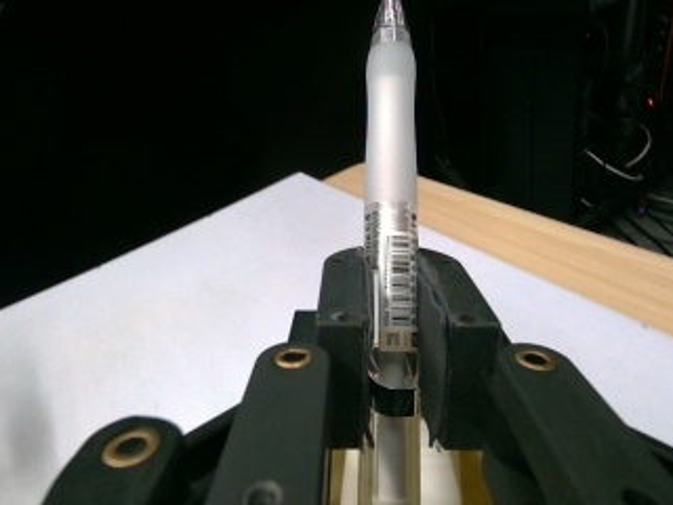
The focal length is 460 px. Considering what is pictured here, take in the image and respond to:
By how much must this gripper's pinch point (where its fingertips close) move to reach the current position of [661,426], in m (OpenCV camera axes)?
(0.136, 0.071, 0.090)

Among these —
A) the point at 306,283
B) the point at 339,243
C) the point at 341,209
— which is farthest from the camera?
the point at 341,209

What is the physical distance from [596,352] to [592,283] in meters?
0.086

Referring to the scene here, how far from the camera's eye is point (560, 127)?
115.6 centimetres

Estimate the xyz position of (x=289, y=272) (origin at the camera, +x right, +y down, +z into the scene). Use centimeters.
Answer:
(-4.0, 1.7, 38.3)

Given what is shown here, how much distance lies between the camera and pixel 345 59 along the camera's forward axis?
1247mm

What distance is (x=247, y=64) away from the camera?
1.108m

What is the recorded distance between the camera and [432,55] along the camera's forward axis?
1.279 m

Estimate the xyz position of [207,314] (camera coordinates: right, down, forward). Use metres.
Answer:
(-0.102, 0.049, 0.361)

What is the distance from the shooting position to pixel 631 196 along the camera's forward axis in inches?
52.55

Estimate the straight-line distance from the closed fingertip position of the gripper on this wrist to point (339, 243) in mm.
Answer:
291

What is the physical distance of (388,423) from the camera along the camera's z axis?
8.3cm

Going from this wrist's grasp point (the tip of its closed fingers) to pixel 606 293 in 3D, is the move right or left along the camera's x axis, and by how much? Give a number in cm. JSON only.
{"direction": "right", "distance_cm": 17.1}

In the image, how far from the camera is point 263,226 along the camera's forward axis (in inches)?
18.30

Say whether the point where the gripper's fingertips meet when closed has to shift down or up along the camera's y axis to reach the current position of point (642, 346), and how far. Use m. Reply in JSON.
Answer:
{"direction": "down", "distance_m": 0.043}

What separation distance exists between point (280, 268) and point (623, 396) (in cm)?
26.2

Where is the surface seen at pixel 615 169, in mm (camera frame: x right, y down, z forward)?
(770, -230, 1248)

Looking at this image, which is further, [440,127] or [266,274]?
[440,127]

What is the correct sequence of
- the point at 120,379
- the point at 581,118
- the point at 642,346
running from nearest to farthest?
the point at 642,346 < the point at 120,379 < the point at 581,118

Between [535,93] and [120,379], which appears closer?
[120,379]

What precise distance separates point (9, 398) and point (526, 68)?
4.004ft

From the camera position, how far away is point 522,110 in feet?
3.963

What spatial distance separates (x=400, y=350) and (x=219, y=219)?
441mm

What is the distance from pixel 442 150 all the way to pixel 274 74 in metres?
0.582

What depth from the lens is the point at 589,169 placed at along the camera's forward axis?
1.252 metres

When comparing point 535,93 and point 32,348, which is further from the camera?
point 535,93

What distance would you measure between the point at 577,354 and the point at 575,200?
1.164m
